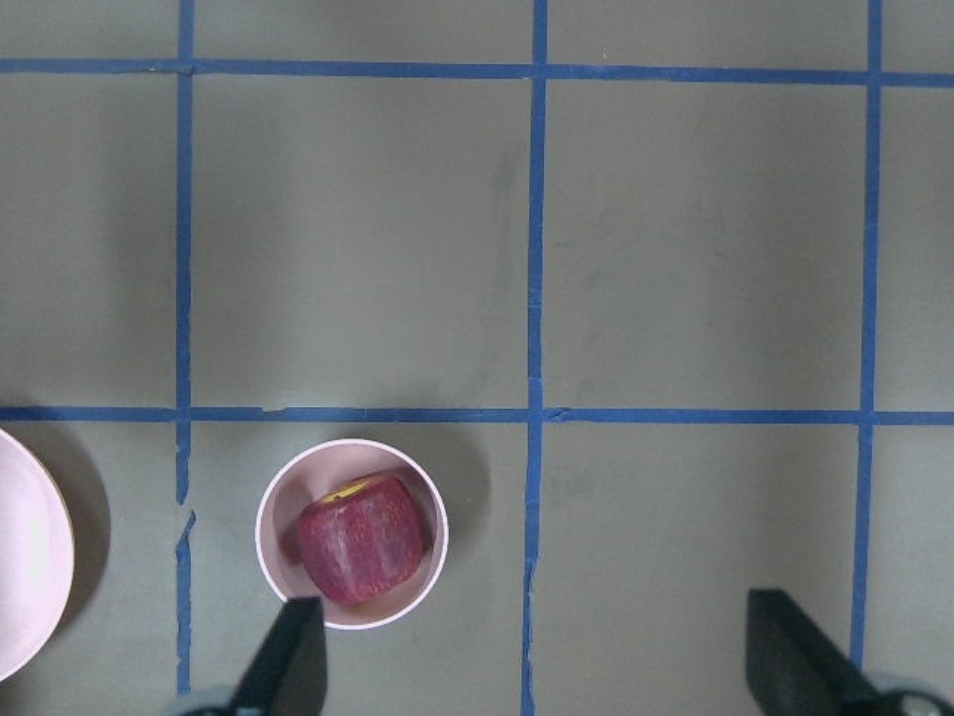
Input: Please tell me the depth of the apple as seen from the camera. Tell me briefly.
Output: Maybe 43.4 centimeters.
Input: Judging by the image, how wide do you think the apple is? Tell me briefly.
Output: Best guess: 7.9 centimeters.
